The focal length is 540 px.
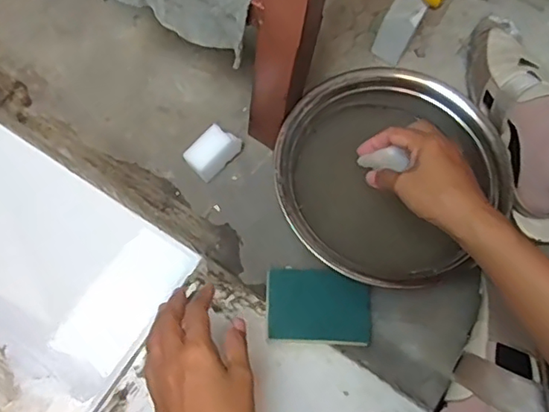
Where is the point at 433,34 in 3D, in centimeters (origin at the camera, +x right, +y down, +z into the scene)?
(19.8, -21.4, 69.0)

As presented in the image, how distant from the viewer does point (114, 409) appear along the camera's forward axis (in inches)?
20.16

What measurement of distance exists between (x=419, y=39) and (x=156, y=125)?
1.114 ft

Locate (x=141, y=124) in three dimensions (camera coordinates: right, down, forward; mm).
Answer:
(-151, -93, 612)

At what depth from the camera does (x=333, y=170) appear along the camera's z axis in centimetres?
60.4

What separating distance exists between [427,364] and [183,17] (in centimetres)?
40.6

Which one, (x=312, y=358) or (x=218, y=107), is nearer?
(x=312, y=358)

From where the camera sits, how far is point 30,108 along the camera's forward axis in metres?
0.62

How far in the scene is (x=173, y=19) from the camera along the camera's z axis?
0.50 meters

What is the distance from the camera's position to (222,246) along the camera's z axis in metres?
0.58

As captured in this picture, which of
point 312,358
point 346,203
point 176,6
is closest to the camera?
point 176,6

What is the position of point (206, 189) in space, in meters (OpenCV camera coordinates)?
(-0.075, -0.018, 0.596)

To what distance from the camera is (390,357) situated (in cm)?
54.9

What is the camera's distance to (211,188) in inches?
23.49

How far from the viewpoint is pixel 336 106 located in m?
0.60

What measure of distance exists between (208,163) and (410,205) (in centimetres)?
21.9

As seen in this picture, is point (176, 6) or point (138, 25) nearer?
point (176, 6)

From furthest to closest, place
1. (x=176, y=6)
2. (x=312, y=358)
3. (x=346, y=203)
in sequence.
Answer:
(x=346, y=203) → (x=312, y=358) → (x=176, y=6)

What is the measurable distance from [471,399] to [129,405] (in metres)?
0.31

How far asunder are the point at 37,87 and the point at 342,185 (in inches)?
14.55

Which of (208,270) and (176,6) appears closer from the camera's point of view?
(176,6)

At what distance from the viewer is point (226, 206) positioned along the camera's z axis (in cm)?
59.2

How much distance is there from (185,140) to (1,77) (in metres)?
0.23
